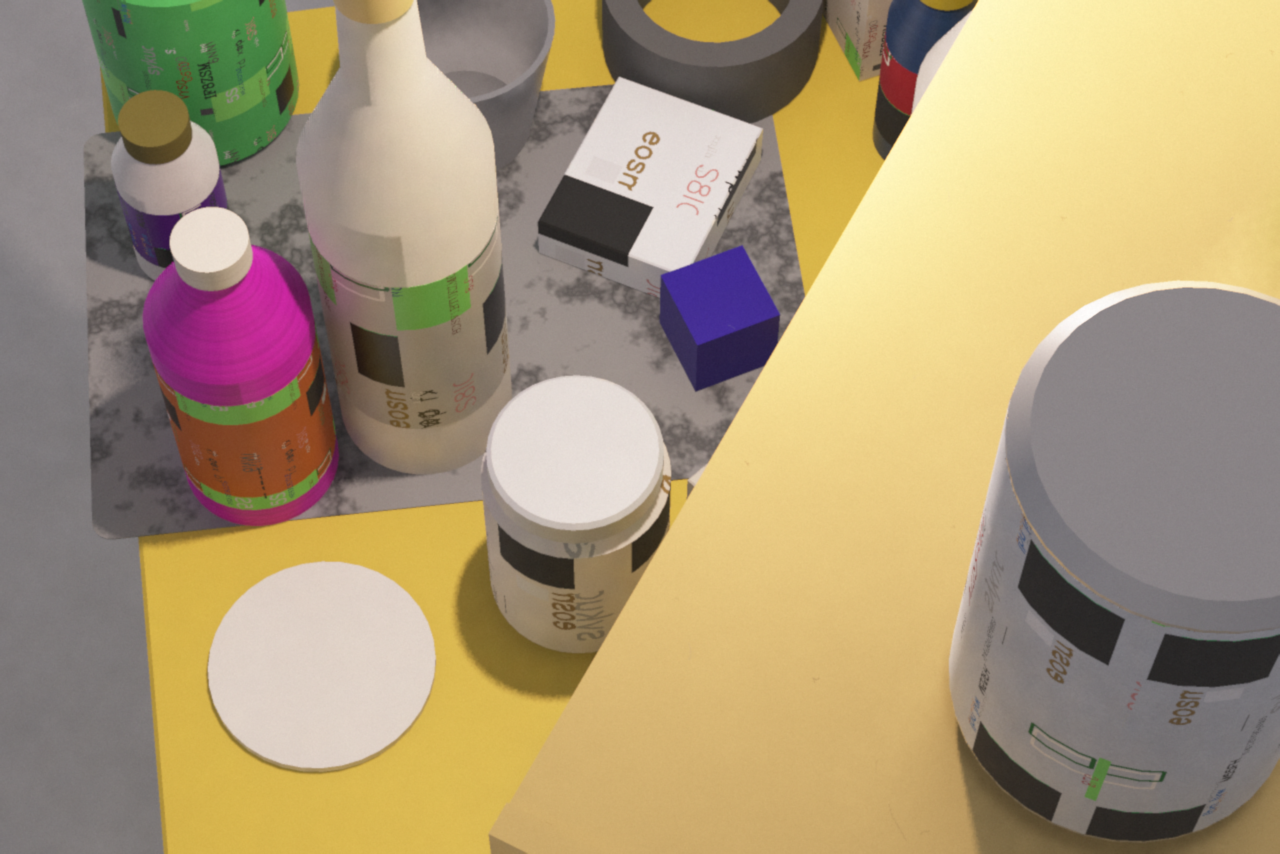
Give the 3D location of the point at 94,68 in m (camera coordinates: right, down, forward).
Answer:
(-0.431, -0.283, 2.133)

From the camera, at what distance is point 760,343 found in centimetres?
118.8

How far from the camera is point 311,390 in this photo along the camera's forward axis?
1.10 m

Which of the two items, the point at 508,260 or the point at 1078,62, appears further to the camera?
the point at 508,260

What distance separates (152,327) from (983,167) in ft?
1.63

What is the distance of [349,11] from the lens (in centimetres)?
94.1

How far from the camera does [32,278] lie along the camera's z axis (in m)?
2.03

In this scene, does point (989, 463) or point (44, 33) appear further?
point (44, 33)

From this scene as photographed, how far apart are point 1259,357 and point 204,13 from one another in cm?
74.4

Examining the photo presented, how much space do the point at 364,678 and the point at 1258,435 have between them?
68.1 centimetres

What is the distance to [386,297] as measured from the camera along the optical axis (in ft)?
3.46

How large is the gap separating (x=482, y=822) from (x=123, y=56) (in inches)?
14.76

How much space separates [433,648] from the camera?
44.61 inches

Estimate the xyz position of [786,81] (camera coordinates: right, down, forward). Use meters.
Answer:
(0.068, -0.161, 1.261)

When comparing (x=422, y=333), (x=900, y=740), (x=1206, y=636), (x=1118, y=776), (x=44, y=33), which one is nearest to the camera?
(x=1206, y=636)

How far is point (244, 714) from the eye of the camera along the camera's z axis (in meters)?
1.12

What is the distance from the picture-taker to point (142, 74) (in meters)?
1.20
